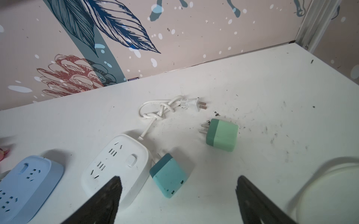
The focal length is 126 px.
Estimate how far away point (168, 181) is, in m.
0.181
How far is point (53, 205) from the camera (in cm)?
21.7
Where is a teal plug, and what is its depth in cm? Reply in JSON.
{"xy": [168, 175], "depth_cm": 18.5}
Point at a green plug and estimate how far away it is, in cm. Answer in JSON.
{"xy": [221, 135], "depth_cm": 20.5}
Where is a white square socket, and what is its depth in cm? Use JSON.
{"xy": [116, 164], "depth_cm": 20.7}
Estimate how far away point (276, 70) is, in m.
0.305
